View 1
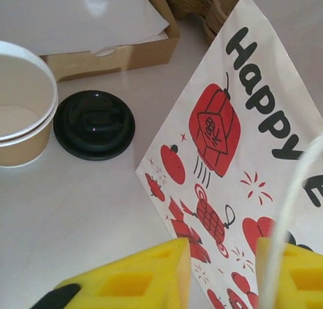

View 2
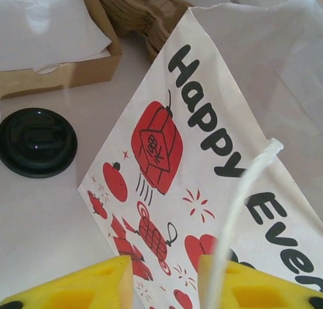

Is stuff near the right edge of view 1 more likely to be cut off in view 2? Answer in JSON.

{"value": "no"}

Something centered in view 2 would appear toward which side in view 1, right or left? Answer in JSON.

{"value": "right"}

